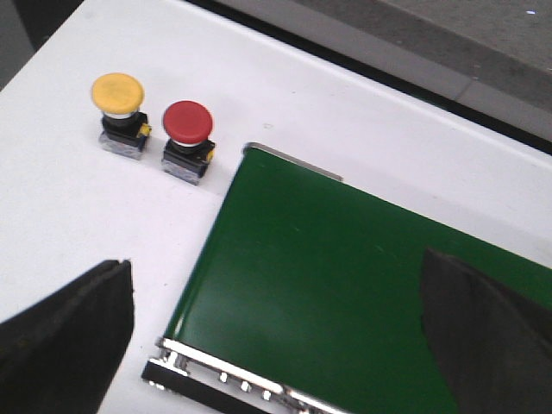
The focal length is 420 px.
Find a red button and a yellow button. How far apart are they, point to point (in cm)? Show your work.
Red button: at (186, 120), depth ≈ 32.4 cm
Yellow button: at (117, 94), depth ≈ 32.3 cm
Gap in the image plane ≈ 5.5 cm
Depth gap = 32.4 − 32.3 = 0.1 cm
Distance = √(gap in the image plane² + depth gap²) = √(5.5² + 0.1²) = 5.5 cm
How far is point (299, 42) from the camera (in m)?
0.483
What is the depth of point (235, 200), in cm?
30.8
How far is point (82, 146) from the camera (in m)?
0.377
